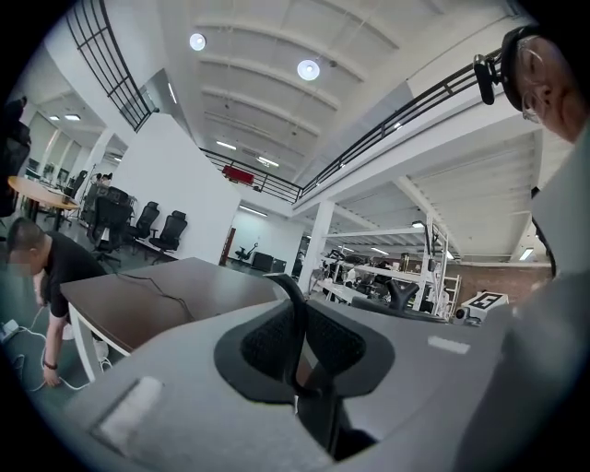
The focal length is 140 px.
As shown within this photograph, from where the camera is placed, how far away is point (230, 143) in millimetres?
6014

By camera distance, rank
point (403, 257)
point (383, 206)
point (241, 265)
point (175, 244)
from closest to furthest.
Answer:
point (403, 257), point (175, 244), point (383, 206), point (241, 265)

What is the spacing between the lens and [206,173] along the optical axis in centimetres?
262.8

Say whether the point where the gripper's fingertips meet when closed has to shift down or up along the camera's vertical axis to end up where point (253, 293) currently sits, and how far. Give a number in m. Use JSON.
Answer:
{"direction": "down", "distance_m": 0.315}

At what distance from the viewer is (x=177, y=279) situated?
1.828 feet

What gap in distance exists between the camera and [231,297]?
0.63 meters

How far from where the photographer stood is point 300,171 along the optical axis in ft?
21.33

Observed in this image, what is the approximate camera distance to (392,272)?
106.7 cm

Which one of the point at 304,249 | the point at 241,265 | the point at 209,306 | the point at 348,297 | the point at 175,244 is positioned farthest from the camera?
the point at 304,249

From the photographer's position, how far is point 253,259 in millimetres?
4710

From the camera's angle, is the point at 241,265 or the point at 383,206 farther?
the point at 241,265

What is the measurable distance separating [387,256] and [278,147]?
22.387ft

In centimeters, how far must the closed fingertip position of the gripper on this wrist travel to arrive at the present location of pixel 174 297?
60.0

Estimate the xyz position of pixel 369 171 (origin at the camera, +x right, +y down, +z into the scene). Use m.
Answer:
(0.966, -0.840, 1.647)

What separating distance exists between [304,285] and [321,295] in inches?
14.19

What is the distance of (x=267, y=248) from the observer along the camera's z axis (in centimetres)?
511.3

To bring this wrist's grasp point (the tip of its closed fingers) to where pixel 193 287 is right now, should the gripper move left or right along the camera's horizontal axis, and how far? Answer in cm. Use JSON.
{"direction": "left", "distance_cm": 51.7}

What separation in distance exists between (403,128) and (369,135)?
3.582 ft

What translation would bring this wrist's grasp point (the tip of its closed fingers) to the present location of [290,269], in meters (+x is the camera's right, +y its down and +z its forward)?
(-0.249, 1.368, 5.249)

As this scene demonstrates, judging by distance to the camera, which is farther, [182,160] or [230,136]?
[230,136]

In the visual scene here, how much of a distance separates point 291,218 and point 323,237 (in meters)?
2.61

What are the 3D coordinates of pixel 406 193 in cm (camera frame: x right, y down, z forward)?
(153.8, -57.3, 162.6)

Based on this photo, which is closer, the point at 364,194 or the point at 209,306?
the point at 209,306

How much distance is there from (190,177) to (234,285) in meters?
2.98

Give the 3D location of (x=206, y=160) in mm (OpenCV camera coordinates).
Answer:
(-2071, -1662, 2624)

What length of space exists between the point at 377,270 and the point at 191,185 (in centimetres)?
359.1

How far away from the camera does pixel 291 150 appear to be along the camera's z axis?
19.630ft
